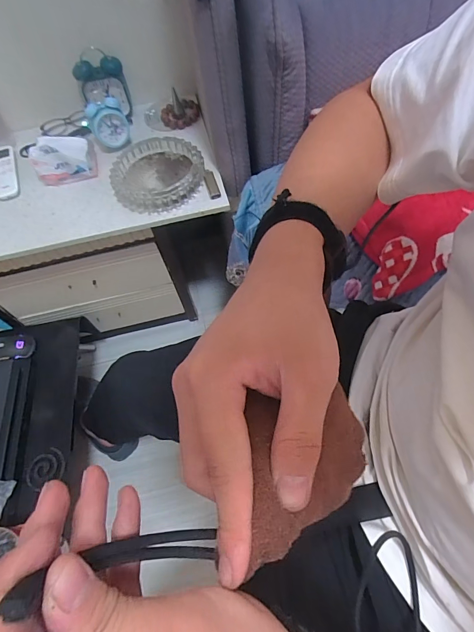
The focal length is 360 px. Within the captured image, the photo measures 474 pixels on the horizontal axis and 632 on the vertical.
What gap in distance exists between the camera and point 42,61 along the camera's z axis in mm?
1043

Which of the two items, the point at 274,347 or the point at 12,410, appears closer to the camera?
the point at 274,347

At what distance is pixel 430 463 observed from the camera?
25.6 cm

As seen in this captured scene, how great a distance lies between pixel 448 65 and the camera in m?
0.230

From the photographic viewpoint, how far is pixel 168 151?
0.758m

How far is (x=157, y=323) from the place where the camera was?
44.07 inches

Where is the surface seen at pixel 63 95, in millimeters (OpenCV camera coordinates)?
(-570, -723, 1185)

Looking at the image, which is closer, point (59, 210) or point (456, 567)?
point (456, 567)

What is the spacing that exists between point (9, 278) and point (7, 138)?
1.019 ft

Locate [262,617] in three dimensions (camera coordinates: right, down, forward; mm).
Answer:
(10, 119, 143)

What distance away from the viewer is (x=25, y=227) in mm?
718

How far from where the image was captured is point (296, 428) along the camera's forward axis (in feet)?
0.526

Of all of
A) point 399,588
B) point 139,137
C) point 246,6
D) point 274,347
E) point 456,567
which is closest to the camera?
point 274,347

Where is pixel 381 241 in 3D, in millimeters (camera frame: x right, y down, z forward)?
(226, -117, 565)

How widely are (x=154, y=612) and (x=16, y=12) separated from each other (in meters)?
1.211

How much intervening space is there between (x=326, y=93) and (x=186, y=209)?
32.0cm

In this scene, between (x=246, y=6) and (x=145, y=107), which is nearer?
(x=246, y=6)

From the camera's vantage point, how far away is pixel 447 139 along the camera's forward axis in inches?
9.20

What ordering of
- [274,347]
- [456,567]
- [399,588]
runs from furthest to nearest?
1. [399,588]
2. [456,567]
3. [274,347]

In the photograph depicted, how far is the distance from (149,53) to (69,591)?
1.256 metres

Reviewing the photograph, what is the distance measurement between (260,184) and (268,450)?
580 mm

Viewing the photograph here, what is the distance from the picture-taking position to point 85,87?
2.500ft

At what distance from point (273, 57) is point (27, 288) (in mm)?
704
